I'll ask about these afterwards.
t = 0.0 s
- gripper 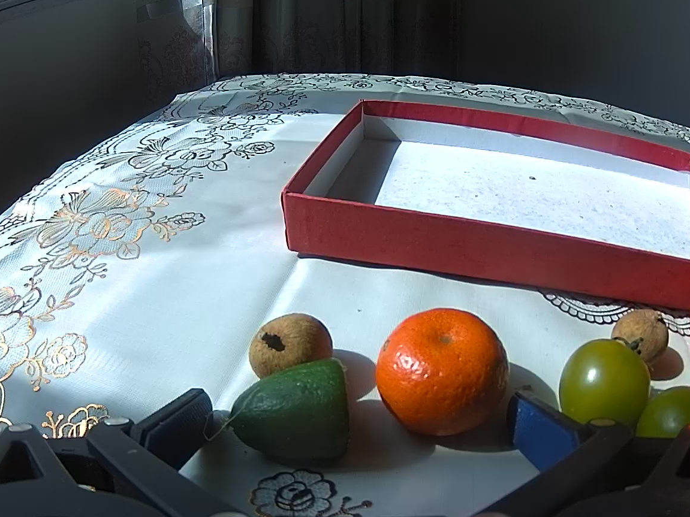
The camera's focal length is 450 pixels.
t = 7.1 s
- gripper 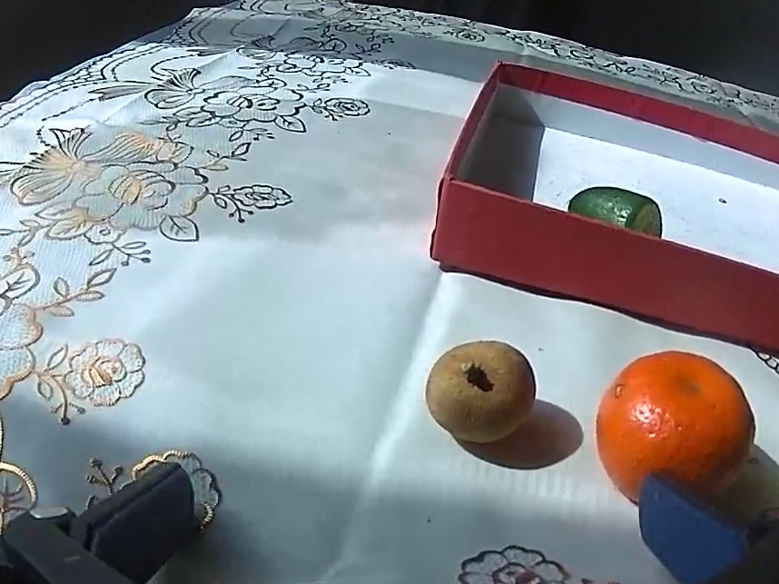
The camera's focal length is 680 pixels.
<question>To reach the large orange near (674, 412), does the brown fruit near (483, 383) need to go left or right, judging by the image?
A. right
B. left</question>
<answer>A. right</answer>
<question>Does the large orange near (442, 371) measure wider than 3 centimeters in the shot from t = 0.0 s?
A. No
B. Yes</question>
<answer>B. Yes</answer>
